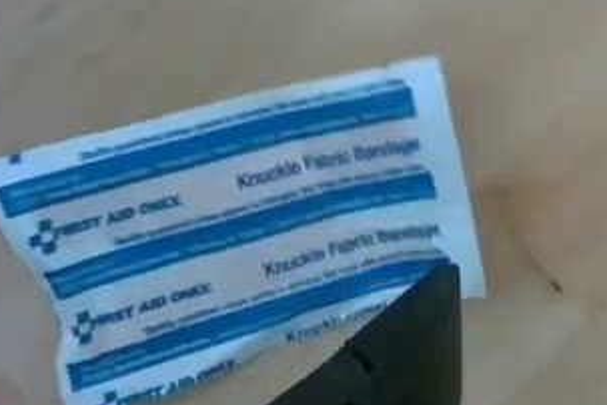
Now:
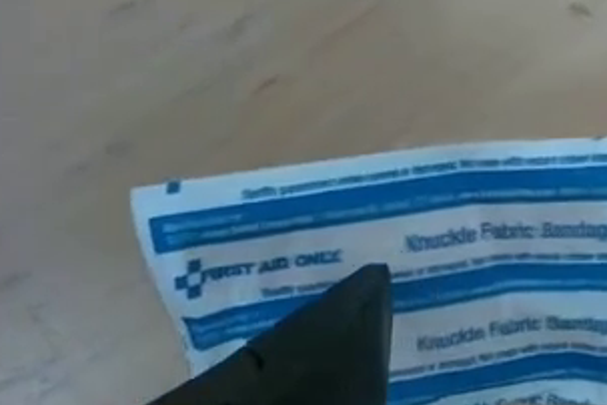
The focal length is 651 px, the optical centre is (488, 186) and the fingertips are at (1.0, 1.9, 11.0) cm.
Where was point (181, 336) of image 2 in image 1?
[44, 290]
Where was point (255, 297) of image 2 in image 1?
[108, 247]
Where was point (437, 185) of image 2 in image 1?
[258, 127]
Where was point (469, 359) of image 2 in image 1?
[315, 278]
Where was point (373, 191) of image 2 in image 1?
[201, 139]
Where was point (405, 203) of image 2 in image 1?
[232, 146]
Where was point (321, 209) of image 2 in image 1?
[155, 161]
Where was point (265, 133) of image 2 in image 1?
[93, 98]
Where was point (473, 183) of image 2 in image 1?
[290, 122]
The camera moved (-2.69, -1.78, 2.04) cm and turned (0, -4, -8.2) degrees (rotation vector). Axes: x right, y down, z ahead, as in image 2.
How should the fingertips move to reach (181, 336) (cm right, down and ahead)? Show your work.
Same point in image 1: (44, 290)
Lens distortion: small
Corrected for the turn = (44, 290) rotated by (0, 4, 8.2) degrees = (98, 227)
Parallax in y = 227 − 336 = -109 px
Pixels from centre = 227 − 186 = 41 px
Depth = (focal length × move down − pixels from centre × move ahead) ÷ parallax = (651 × (-1.78) − 41 × 2.04) ÷ (-109) = (-1158.78 − 83.64) ÷ (-109) = -1242.42 ÷ (-109) = 11.4 cm
Right of the camera = (x − centre x) × depth ÷ focal length = (181 − 488) × 11.4 ÷ 651 = -5.4 cm
Down from the camera = (y − centre y) × depth ÷ focal length = (336 − 186) × 11.4 ÷ 651 = 2.6 cm
From the fingertips = (right, down, depth) − fingertips = (-5.4, 2.6, 11.4) − (1.0, 1.9, 11.0) = (-6.4, 0.7, 0.4) cm
Between the fingers? no
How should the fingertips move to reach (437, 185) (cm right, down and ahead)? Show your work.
Same point in image 1: (258, 127)
Lens distortion: small
Corrected for the turn = (258, 127) rotated by (0, 4, 8.2) degrees = (318, 100)
Parallax in x = 318 − 437 = -119 px
Pixels from centre = 318 − 488 = -170 px
Depth = (focal length × move right − pixels from centre × move ahead) ÷ parallax = (651 × (-2.69) − (-170) × 2.04) ÷ (-119) = (-1751.19 − (-346.8)) ÷ (-119) = -1404.39 ÷ (-119) = 11.8 cm
Right of the camera = (x − centre x) × depth ÷ focal length = (437 − 488) × 11.8 ÷ 651 = -0.9 cm
Down from the camera = (y − centre y) × depth ÷ focal length = (185 − 186) × 11.8 ÷ 651 = 0.0 cm
From the fingertips = (right, down, depth) − fingertips = (-0.9, 0.0, 11.8) − (1.0, 1.9, 11.0) = (-1.9, -1.9, 0.8) cm
Between the fingers? maybe
